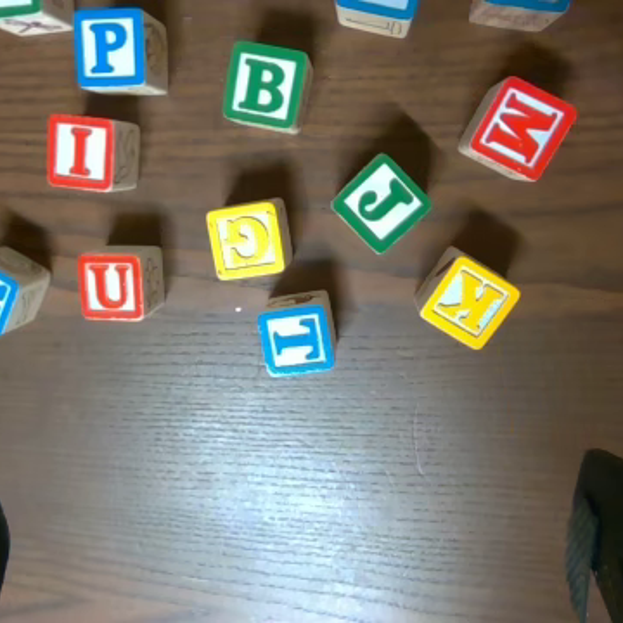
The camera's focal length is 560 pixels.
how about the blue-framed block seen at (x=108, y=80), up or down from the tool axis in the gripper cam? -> up
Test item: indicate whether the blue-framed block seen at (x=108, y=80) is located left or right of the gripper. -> left
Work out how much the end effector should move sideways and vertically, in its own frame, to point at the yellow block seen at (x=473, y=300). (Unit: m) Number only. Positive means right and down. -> [0.08, 0.02]
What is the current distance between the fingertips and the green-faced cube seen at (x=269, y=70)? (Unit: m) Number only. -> 0.18
